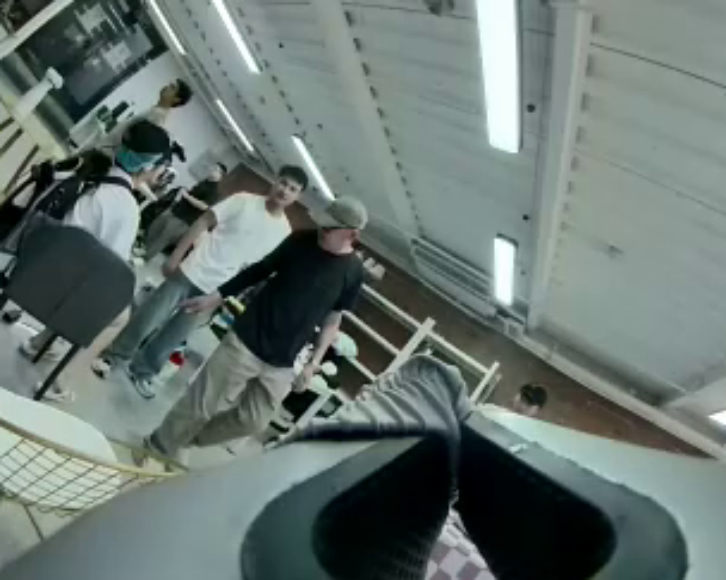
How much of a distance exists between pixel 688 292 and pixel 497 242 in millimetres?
1650

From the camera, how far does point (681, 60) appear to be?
39.87 inches

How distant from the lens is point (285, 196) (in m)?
2.27

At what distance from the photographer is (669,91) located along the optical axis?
46.18 inches

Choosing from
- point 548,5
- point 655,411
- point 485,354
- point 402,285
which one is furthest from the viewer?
point 402,285

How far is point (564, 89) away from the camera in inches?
58.22

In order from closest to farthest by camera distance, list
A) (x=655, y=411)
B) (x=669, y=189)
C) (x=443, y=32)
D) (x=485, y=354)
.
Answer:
(x=669, y=189)
(x=443, y=32)
(x=655, y=411)
(x=485, y=354)

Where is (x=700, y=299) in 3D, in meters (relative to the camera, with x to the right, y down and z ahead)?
(2.571, 0.163, 2.040)

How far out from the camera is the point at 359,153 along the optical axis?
14.722ft

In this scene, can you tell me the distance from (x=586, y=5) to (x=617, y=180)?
47.41 inches

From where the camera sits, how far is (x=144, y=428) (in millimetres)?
2052

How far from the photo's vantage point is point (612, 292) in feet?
9.46

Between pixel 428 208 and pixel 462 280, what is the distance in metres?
1.06

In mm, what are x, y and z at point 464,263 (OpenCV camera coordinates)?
(1283, -325, 4471)

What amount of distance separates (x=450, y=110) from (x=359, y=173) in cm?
252.5

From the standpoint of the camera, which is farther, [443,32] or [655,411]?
[655,411]

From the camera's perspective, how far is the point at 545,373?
14.134ft

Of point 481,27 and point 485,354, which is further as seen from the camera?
point 485,354

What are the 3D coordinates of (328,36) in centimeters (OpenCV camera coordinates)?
(-37.9, -208.1, 262.5)

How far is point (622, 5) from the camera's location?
103.7cm

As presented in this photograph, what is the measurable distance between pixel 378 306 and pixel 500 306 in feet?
5.89

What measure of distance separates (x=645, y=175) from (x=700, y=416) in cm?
374.1

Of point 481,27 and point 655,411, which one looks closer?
point 481,27
